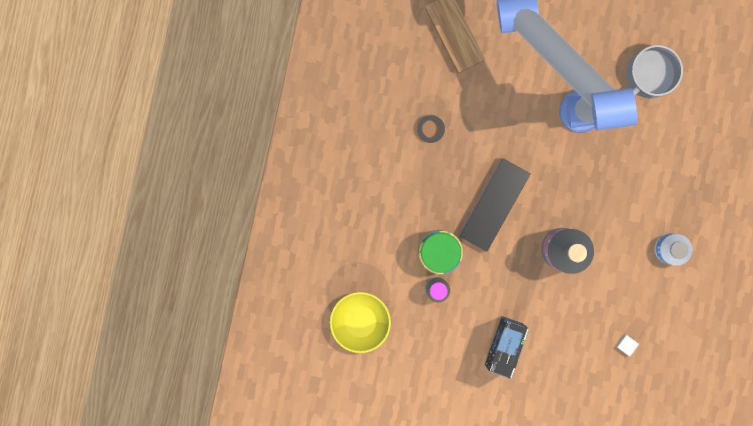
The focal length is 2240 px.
the bottle at pixel (x=567, y=250) camera distance ... 3.7 meters
pixel (x=455, y=11) range from camera ... 3.9 meters
the mug at pixel (x=654, y=72) distance from viewpoint ... 4.0 meters
farther object (pixel (x=226, y=162) | pixel (x=479, y=239)) ... pixel (x=226, y=162)
depth at the jar at pixel (x=440, y=252) ... 3.9 meters
